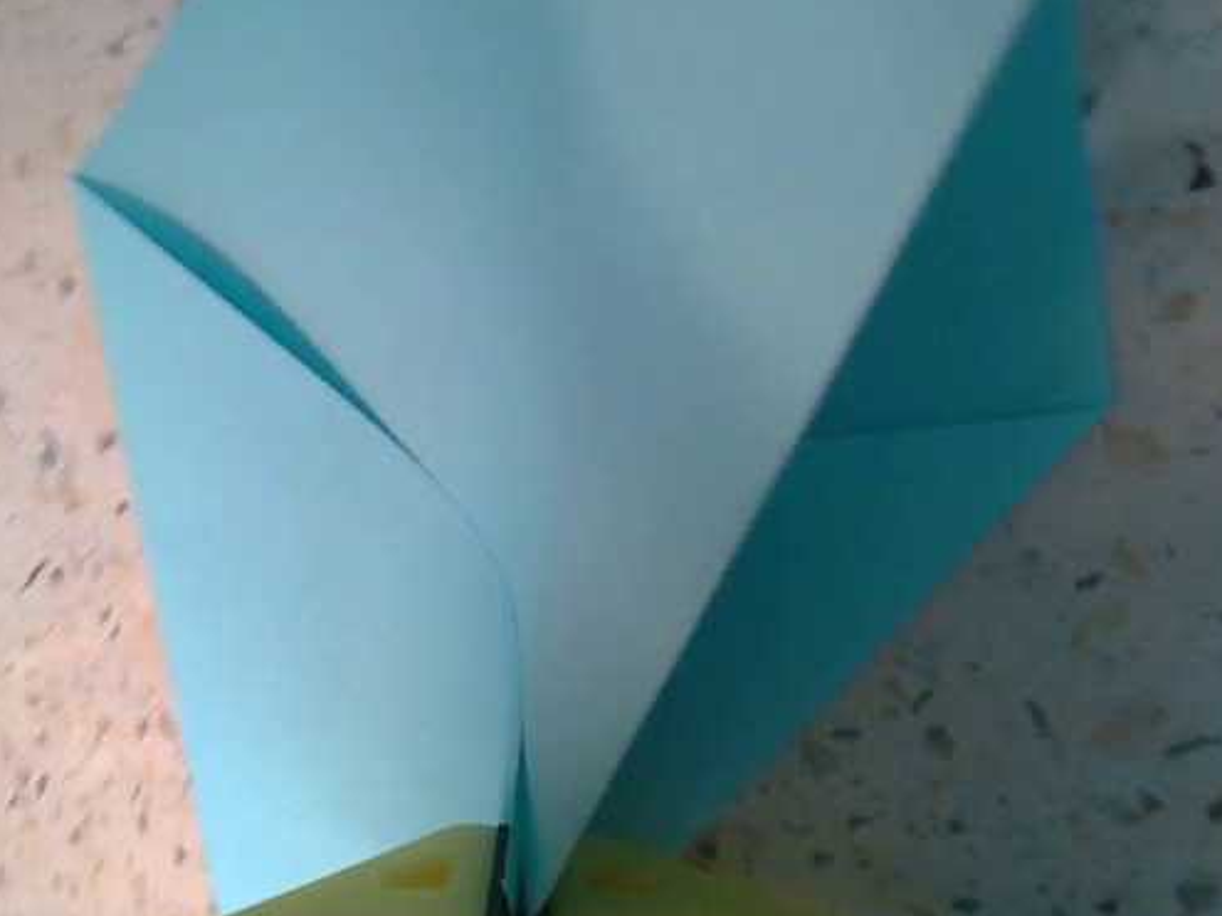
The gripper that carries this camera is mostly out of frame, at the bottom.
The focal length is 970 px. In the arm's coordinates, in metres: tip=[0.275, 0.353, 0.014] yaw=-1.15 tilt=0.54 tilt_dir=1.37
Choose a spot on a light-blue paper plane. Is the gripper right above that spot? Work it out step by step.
Light-blue paper plane: pixel (601, 295)
Where the gripper would land: (527, 860)
Gap right in the picture ≈ 0.008 m
Gap up in the picture ≈ 0.055 m
Picture right, in the arm's axes = (cos(yaw), sin(yaw)) = (cos(-1.15), sin(-1.15)) = (0.408, -0.913)
Picture up, in the arm's axes = (-sin(yaw), cos(yaw)) = (0.913, 0.408)
Move = gap right · picture right + gap up · picture up = 0.008 · (0.408, -0.913) + 0.055 · (0.913, 0.408) = (0.053, 0.015) m
New position = tip + move = (0.275, 0.353) + (0.053, 0.015) = (0.328, 0.368) m
Length of the move = √(0.053² + 0.015²) = 0.055 m
Lined up (within 0.02 m)? 0.055 ≥ 0.02, so no
